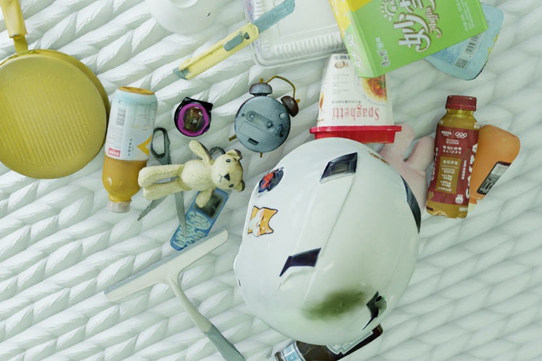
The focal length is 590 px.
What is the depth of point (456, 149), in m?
0.833
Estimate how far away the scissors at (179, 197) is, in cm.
92.0
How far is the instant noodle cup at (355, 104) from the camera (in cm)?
85.0
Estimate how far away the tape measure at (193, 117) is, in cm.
89.4
